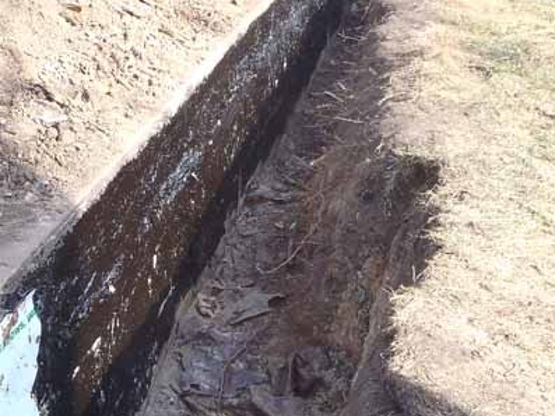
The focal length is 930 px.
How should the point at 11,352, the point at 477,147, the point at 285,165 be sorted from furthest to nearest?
the point at 285,165 → the point at 477,147 → the point at 11,352

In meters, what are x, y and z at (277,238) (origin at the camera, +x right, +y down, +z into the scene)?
(0.00, 0.17, 5.18)

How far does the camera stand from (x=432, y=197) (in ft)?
13.0

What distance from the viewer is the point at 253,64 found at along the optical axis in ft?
17.2

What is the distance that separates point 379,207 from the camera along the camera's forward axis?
4366mm

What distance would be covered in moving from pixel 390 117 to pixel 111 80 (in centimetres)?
155

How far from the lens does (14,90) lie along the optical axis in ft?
11.7

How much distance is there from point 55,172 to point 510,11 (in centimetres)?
496

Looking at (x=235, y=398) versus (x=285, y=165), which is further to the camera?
(x=285, y=165)

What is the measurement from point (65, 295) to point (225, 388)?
4.64ft

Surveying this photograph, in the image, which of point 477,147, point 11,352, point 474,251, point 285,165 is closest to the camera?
point 11,352

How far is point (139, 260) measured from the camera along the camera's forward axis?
365 centimetres

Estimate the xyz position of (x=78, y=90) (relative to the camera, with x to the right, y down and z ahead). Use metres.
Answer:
(-0.82, -0.49, 3.79)

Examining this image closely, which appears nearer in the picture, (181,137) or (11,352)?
(11,352)

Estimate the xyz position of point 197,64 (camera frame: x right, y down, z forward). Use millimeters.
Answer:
(-371, -666, 4324)

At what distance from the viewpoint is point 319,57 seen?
7.30 metres

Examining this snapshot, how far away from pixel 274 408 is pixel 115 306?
0.96 metres

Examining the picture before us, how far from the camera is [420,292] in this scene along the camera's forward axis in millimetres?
3237

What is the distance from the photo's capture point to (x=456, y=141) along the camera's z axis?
4471 millimetres

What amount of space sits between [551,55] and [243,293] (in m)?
2.70

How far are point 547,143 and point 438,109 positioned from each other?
565mm

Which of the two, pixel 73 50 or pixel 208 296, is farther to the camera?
pixel 208 296

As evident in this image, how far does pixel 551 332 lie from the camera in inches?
122
